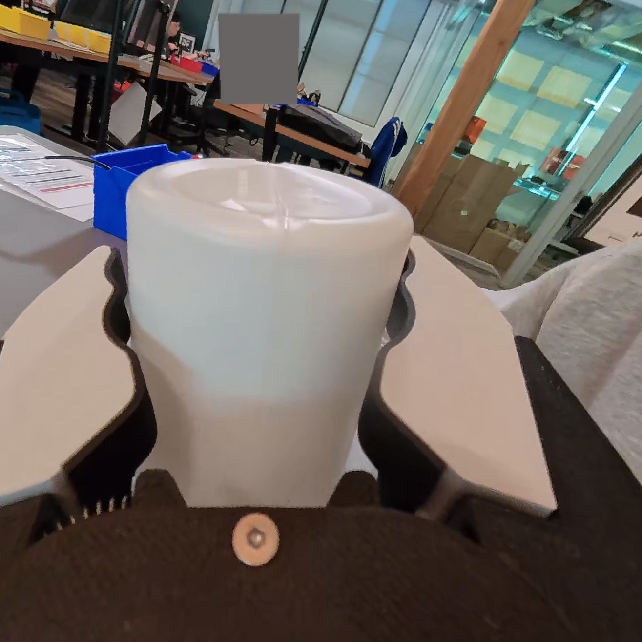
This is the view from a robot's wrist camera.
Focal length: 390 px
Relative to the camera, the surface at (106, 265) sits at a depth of 102 mm.
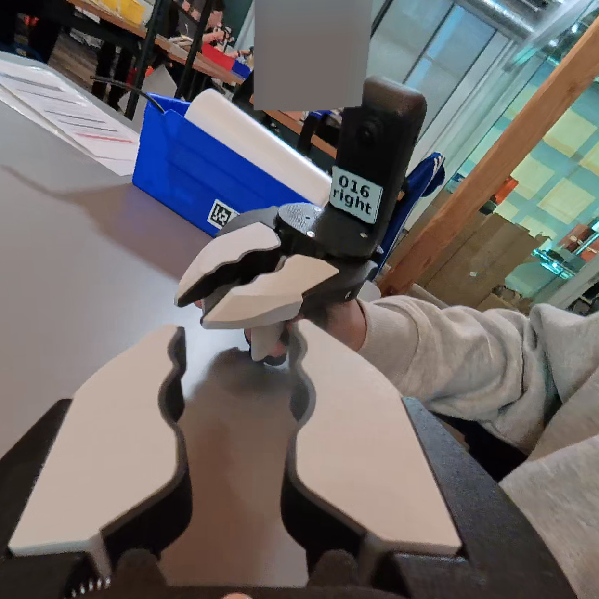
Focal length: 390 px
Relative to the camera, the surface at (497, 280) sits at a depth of 4429 mm.
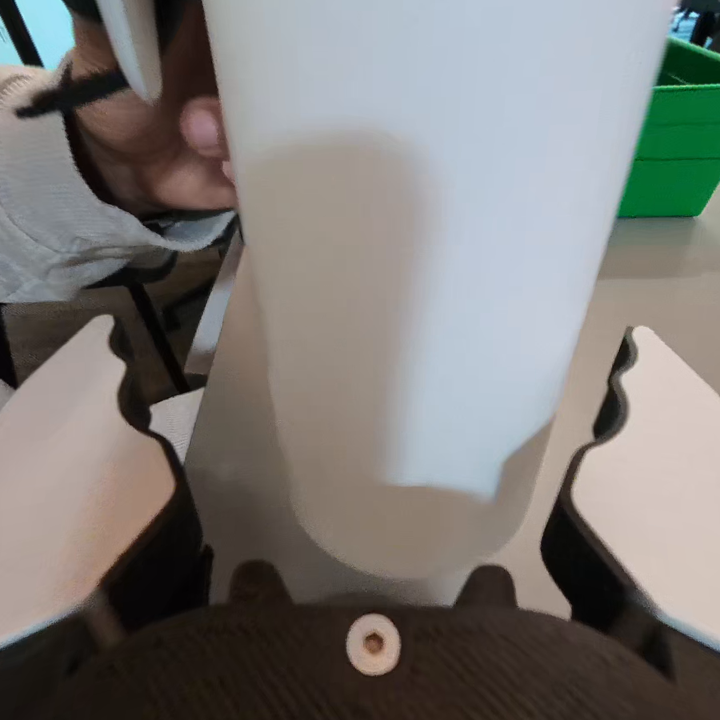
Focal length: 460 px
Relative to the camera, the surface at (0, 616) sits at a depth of 60 mm.
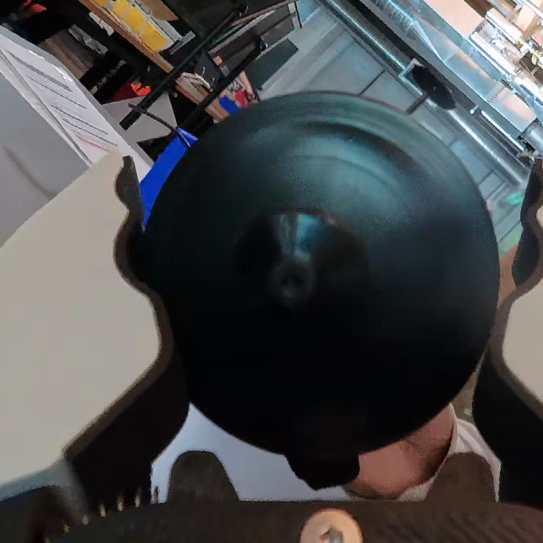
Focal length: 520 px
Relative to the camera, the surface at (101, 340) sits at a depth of 82 mm.
